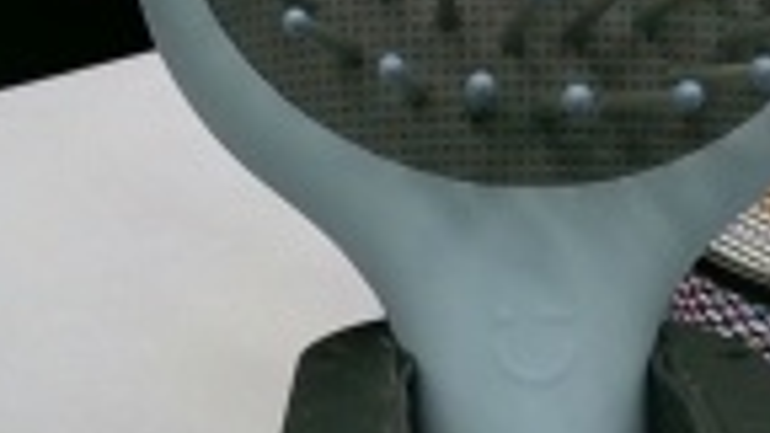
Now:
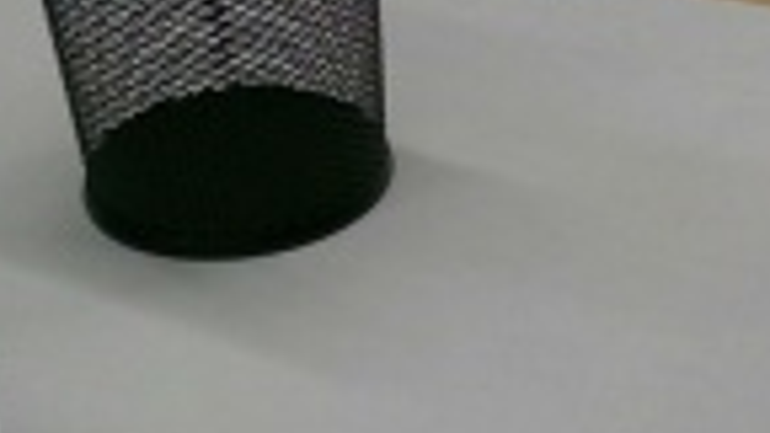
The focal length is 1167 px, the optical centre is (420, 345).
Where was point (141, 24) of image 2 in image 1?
out of view
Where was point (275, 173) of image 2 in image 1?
out of view
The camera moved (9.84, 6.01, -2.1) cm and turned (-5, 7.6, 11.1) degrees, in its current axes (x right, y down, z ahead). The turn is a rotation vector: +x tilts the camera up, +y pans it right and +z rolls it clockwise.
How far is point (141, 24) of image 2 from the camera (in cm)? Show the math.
Match in image 1: out of view, so can't triangulate
Depth by eye ≈ 24.9 cm
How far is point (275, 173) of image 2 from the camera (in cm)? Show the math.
Match in image 1: out of view, so can't triangulate
Depth by eye ≈ 27.6 cm
